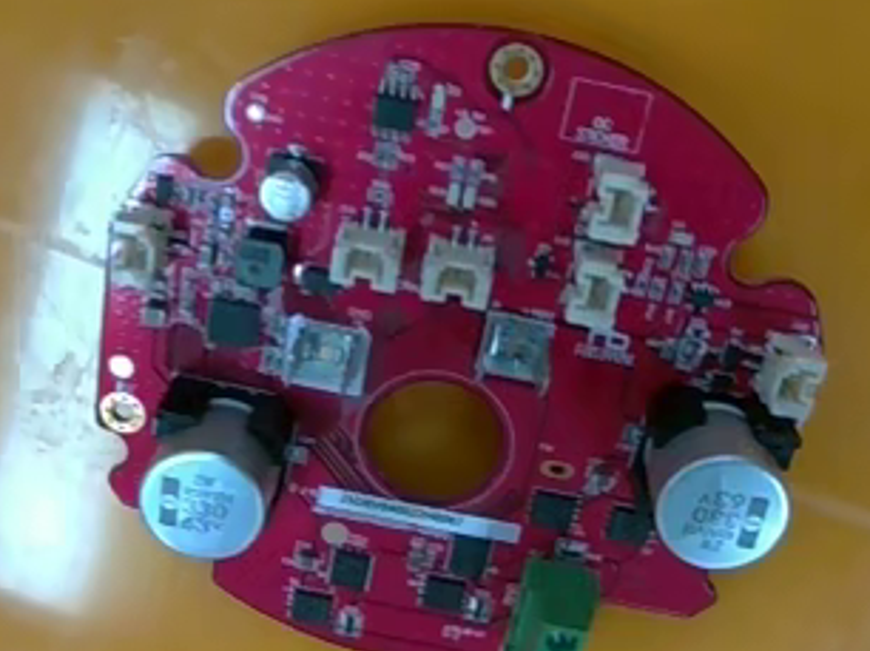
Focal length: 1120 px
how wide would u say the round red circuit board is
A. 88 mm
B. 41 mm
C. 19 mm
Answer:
A. 88 mm
